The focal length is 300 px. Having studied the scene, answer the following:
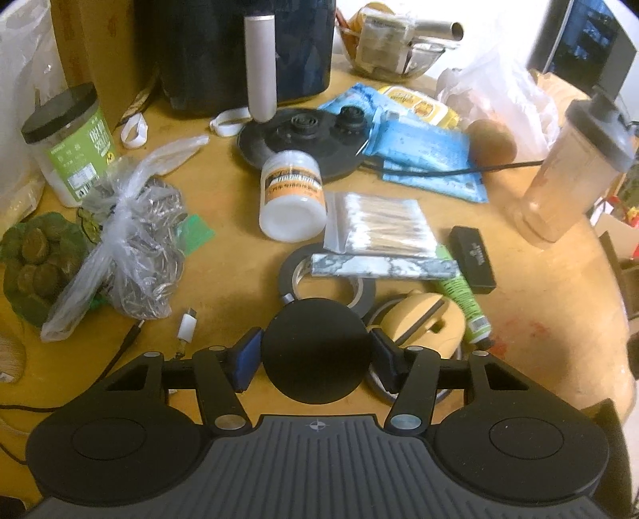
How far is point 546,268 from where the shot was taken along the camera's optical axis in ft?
0.835

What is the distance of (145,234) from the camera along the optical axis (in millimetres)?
192

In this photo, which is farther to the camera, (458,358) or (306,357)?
(458,358)

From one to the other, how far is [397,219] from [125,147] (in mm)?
333

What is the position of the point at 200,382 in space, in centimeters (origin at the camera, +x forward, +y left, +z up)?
(7.5, 3.4, -3.4)

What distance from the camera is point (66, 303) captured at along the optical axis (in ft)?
0.494

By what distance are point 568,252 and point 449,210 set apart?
187 millimetres

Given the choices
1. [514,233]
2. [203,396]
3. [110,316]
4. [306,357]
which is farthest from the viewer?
[514,233]

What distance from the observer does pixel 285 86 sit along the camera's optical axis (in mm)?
330

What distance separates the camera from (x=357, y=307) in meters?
0.193

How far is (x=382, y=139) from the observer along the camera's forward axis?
28.6 centimetres

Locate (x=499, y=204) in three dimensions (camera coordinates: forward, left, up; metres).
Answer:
(0.298, -0.213, 0.072)

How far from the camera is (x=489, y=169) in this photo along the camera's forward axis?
26.4 centimetres

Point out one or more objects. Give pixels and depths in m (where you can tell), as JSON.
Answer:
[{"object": "tape roll", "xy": [288, 276], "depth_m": 0.203}, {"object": "black disc", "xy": [316, 343], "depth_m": 0.126}, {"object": "white jar", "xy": [292, 200], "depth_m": 0.199}, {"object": "green tube", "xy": [459, 296]}, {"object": "yellow case", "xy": [423, 323], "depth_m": 0.166}]

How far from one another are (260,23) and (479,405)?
31.9 cm

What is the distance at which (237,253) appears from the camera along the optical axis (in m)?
0.227

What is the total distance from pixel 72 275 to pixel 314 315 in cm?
19.1

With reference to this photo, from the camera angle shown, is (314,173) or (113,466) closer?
(113,466)
